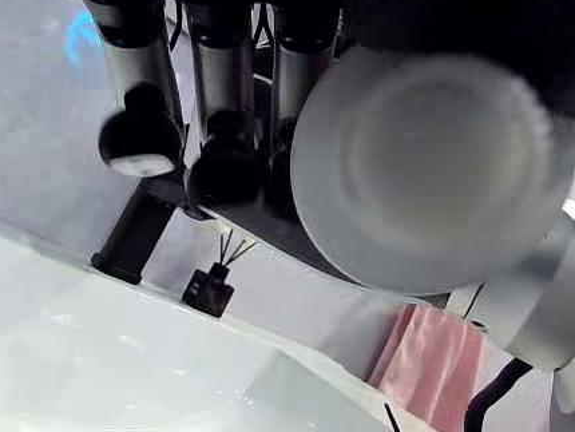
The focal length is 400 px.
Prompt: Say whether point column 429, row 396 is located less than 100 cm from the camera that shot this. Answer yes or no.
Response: Yes

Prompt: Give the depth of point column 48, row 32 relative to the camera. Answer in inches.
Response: 15.8 in.

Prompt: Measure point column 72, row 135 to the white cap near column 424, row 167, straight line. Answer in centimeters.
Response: Roughly 45.2 cm in a straight line.

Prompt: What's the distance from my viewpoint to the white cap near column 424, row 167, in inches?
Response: The depth is 2.1 in.

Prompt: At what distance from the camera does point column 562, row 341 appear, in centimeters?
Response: About 16.0 cm from the camera.

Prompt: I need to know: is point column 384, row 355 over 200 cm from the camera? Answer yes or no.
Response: No

